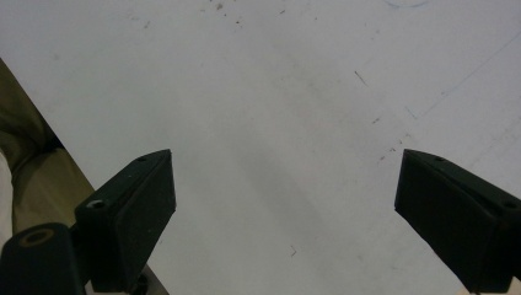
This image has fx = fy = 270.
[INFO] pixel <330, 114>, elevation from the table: 0 mm
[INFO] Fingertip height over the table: 112 mm
